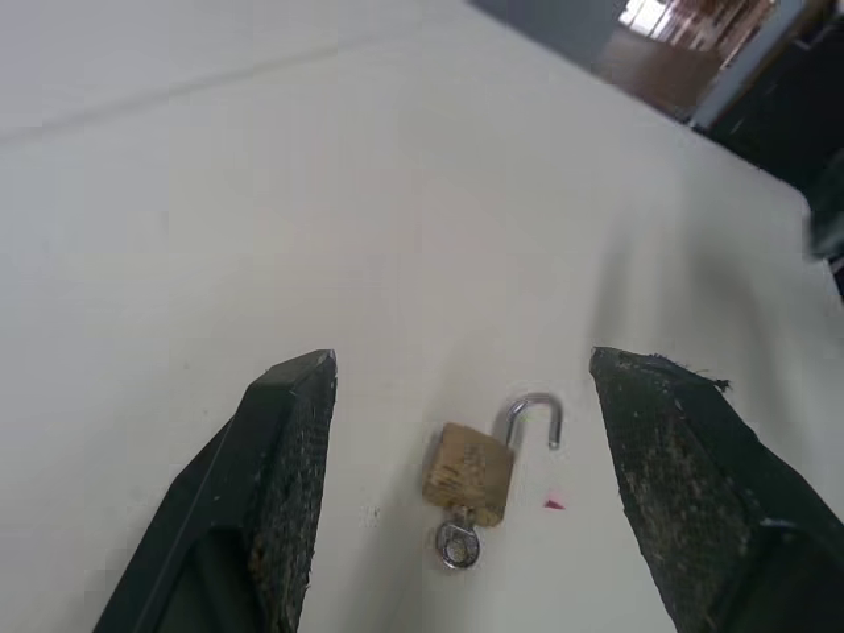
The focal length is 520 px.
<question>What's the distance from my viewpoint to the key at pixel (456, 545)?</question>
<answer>14.3 centimetres</answer>
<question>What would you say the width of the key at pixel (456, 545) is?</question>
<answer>1.2 centimetres</answer>
